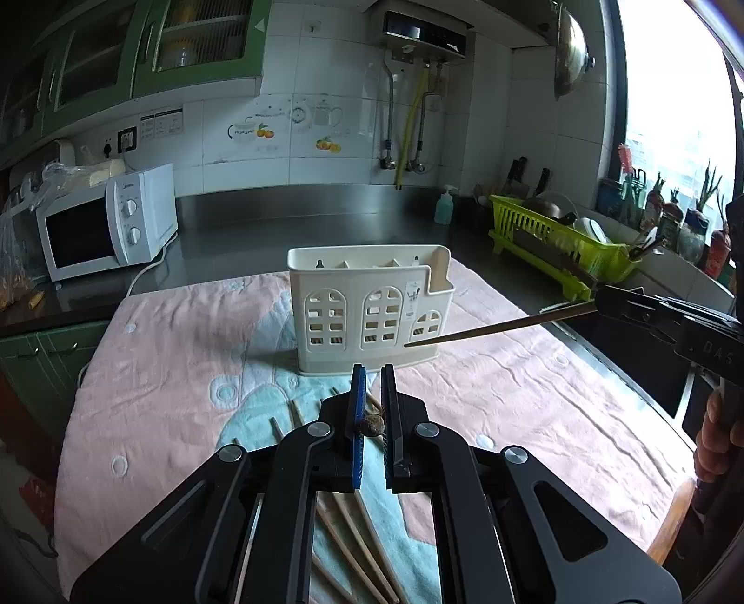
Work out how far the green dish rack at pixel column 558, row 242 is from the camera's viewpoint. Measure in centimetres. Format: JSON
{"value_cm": 63.5}
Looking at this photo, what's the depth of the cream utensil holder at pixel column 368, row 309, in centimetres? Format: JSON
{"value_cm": 30.9}
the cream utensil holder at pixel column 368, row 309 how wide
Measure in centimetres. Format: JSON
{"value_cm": 18.7}
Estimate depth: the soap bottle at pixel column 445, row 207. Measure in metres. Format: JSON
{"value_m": 1.072}
